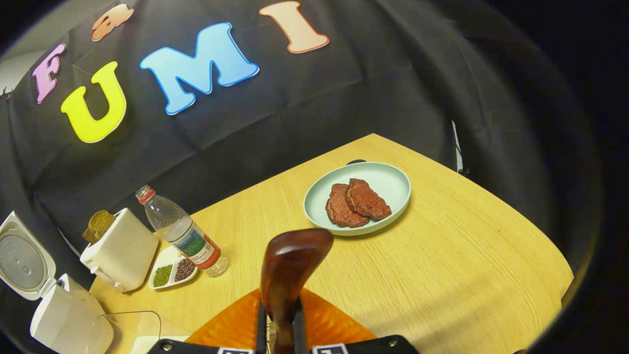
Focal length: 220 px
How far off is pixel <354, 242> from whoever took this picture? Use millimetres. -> The depth is 317 millimetres.
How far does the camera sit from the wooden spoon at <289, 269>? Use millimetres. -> Approximately 82 millimetres.
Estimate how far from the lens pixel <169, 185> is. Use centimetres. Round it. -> Close to 65 centimetres.
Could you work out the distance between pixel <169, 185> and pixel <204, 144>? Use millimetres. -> The distance is about 219 millimetres.
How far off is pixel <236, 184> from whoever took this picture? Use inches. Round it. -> 29 inches.
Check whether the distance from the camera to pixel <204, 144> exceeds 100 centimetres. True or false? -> false
